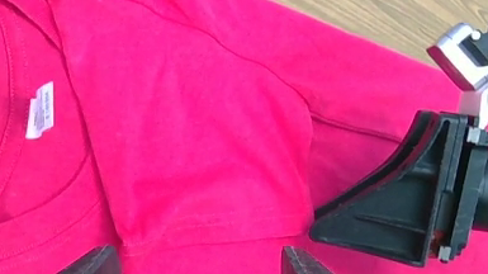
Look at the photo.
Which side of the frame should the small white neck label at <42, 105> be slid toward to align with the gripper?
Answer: Right
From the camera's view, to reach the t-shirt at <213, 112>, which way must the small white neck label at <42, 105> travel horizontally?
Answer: Right
